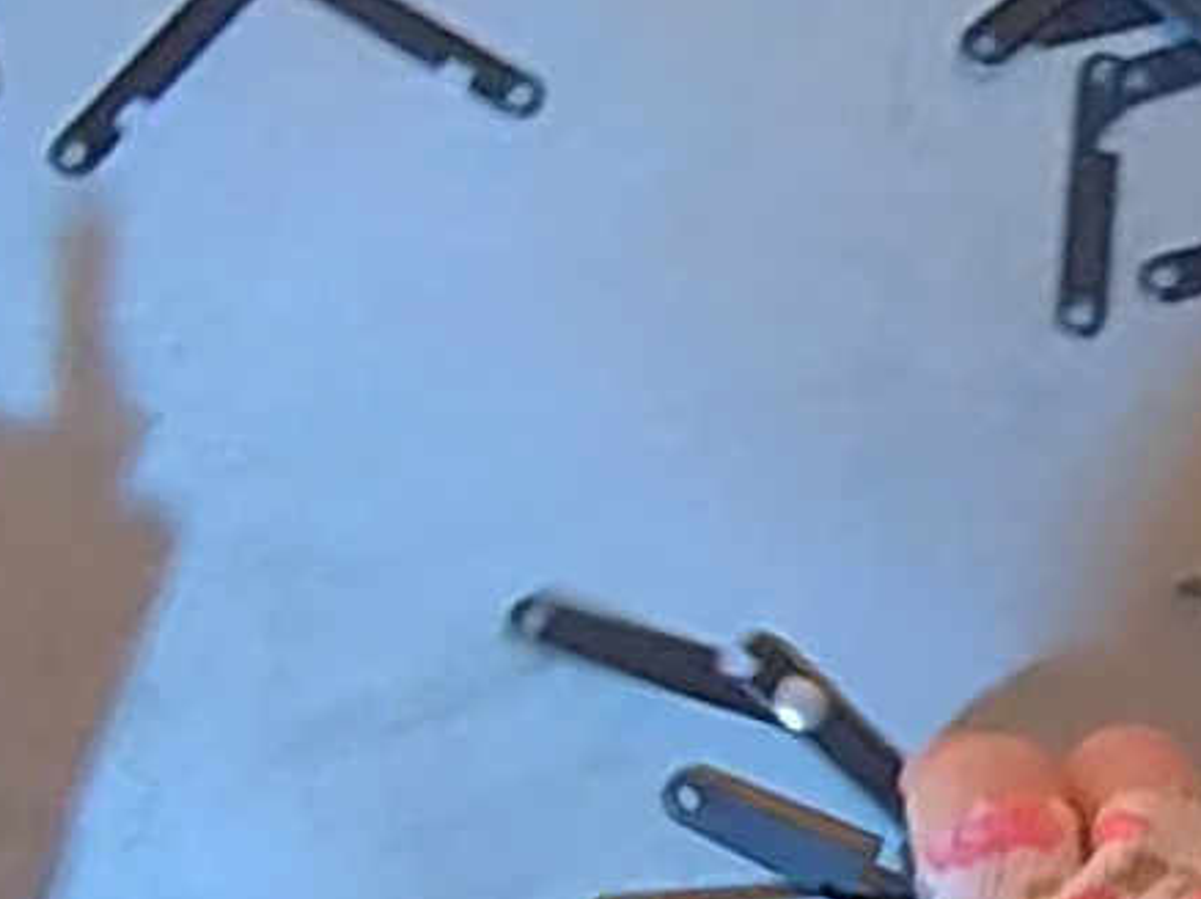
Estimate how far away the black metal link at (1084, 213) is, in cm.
35.9
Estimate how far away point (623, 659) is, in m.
0.336
